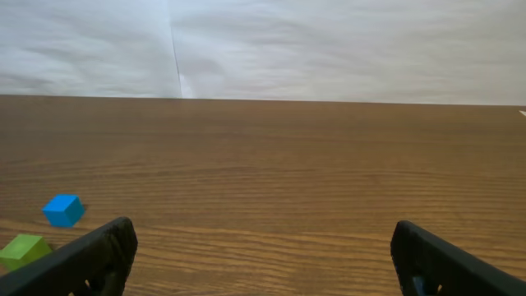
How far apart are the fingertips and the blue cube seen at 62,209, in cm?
Around 31.2 cm to the blue cube seen at 62,209.
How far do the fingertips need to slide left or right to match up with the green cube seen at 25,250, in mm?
Best guess: 231 mm to the left.
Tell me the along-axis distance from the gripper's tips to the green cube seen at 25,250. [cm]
10.4 cm from the fingertips.
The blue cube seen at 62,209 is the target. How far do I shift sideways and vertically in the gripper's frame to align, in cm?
To line the gripper up with the blue cube seen at 62,209 in its own frame, it should move 23.3 cm to the left and 13.1 cm down.
